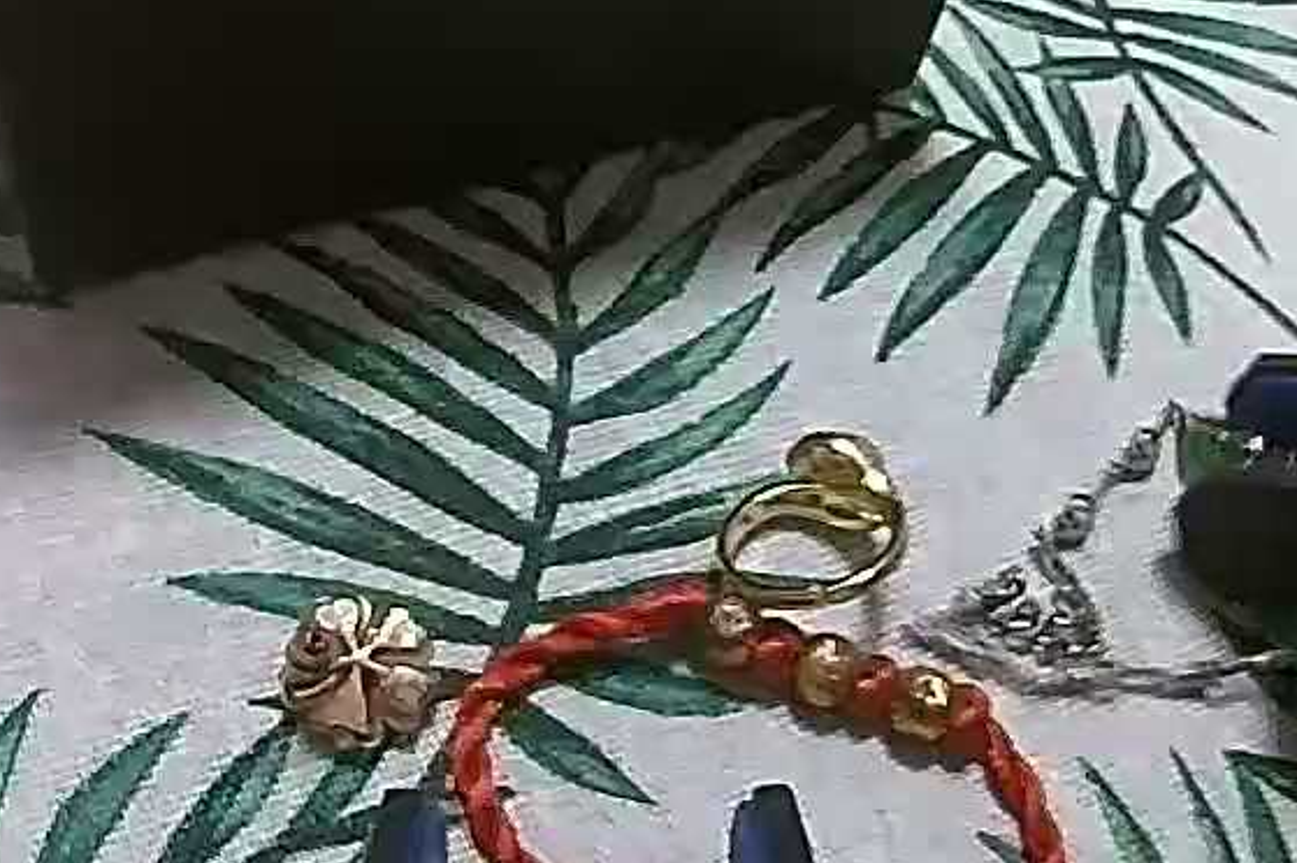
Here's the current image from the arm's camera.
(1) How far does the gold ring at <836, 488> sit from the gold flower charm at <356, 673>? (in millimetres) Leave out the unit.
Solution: 58
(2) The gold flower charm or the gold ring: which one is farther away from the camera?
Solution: gold ring
